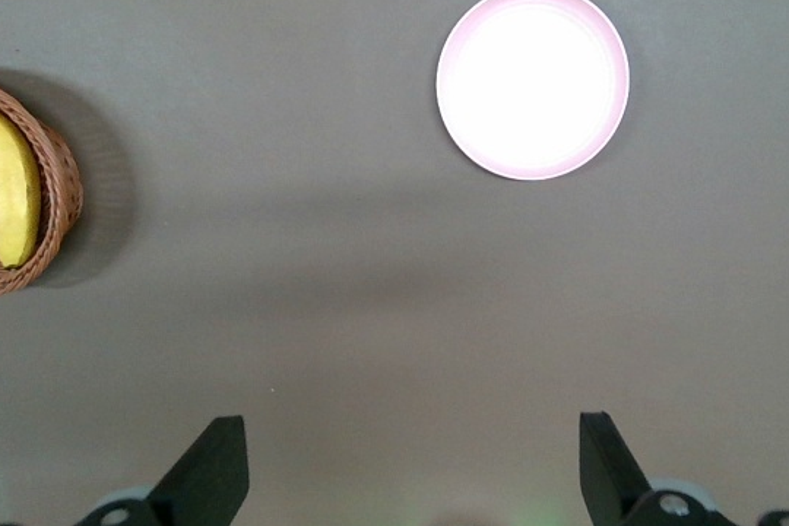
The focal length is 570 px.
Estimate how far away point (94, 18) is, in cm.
61.4
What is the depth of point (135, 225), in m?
0.660
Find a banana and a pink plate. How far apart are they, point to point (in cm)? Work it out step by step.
Banana: at (12, 200), depth ≈ 59.8 cm
Pink plate: at (534, 82), depth ≈ 59.1 cm
Offset in the image plane ≈ 56.9 cm
Depth offset = 59.8 - 59.1 = 0.7 cm
Straight-line distance = √(offset in the image plane² + depth offset²) = √(56.9² + 0.7²) = 56.9 cm
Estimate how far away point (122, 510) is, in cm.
10.4
